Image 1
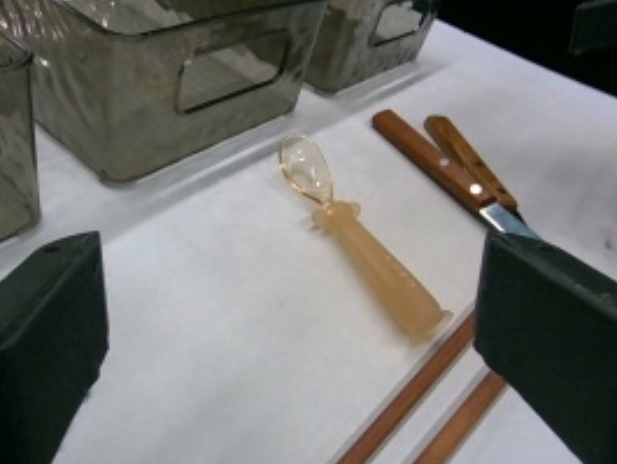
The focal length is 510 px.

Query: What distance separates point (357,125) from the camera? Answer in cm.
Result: about 34.8 centimetres
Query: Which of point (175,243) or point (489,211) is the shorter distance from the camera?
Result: point (175,243)
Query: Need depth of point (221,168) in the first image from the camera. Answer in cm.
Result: about 27.0 centimetres
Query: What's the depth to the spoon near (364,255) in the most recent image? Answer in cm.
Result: about 23.5 centimetres
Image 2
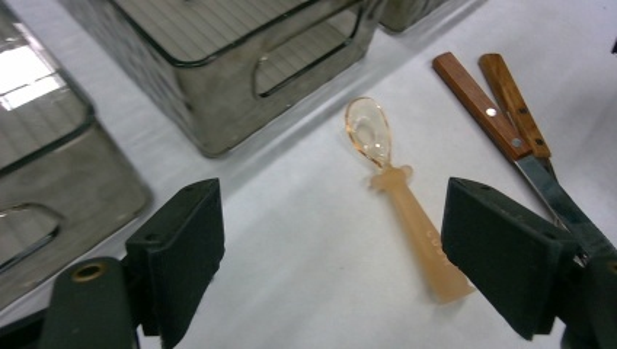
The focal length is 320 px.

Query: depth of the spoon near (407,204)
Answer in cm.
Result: about 18.3 centimetres
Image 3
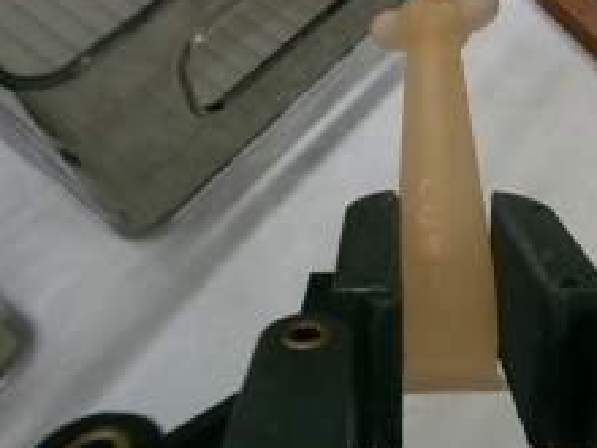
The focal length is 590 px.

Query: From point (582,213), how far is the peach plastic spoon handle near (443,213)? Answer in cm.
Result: about 13.0 centimetres
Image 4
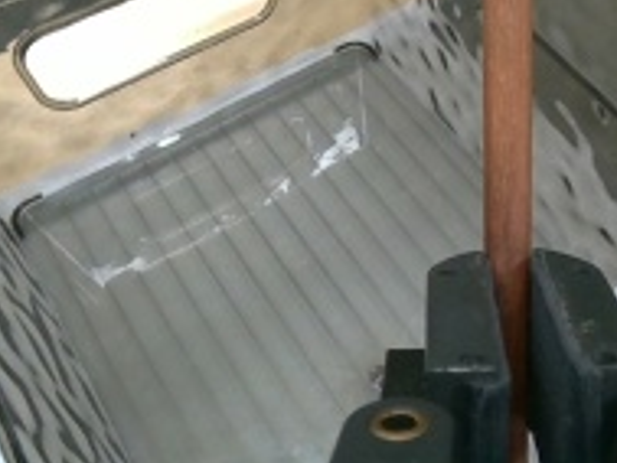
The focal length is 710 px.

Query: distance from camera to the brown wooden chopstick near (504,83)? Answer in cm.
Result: about 8.8 centimetres
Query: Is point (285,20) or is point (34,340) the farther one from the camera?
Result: point (285,20)
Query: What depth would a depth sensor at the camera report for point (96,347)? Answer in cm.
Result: about 24.0 centimetres
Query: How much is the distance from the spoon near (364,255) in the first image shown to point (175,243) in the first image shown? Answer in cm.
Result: about 8.5 centimetres
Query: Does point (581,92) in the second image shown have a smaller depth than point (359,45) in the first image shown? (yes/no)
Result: yes
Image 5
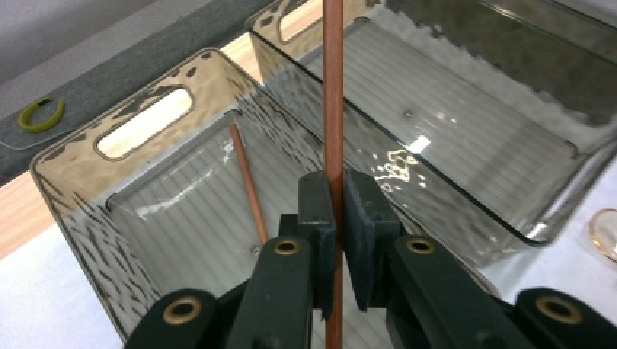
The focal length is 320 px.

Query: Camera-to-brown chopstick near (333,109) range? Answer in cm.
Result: about 9.0 centimetres
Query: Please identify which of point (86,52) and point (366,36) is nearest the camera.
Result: point (366,36)
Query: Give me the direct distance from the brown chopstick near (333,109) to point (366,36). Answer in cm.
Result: about 29.6 centimetres
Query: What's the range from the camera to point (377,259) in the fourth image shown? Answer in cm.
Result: about 24.0 centimetres
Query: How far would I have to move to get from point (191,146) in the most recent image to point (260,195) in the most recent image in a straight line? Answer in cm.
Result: about 8.8 centimetres
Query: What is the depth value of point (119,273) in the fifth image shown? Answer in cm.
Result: about 20.6 centimetres
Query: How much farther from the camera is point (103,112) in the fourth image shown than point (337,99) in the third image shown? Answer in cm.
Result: 4.7 centimetres
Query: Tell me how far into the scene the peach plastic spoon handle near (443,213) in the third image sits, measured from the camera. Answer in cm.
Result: about 8.5 centimetres
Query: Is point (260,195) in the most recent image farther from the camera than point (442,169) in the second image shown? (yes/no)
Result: yes
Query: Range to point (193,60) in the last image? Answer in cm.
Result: about 25.0 centimetres
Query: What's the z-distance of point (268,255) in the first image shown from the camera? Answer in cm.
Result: about 23.3 centimetres
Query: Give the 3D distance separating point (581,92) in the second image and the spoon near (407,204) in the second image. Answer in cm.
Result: about 20.5 centimetres
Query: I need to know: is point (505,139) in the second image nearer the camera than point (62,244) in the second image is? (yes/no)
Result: no
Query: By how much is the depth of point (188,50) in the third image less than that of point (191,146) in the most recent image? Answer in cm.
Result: 14.6 centimetres
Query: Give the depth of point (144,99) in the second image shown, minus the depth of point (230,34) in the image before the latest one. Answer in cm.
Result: -6.3 centimetres
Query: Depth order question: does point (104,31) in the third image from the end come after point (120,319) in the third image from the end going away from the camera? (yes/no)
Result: yes
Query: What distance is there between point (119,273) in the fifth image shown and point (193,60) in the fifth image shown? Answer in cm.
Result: about 16.6 centimetres
